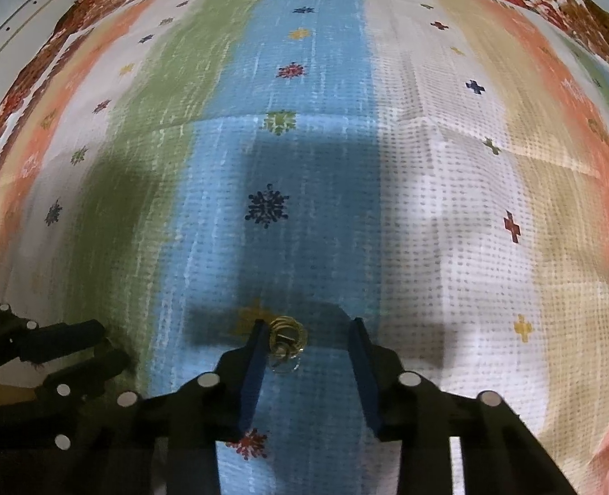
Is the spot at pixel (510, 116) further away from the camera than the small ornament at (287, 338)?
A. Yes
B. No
A
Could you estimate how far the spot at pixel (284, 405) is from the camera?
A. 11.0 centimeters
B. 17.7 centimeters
A
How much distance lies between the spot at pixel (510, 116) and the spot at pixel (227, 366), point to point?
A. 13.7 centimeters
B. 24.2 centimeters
B
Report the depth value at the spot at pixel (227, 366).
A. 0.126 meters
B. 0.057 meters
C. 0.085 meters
C
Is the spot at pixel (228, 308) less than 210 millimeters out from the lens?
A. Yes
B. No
A
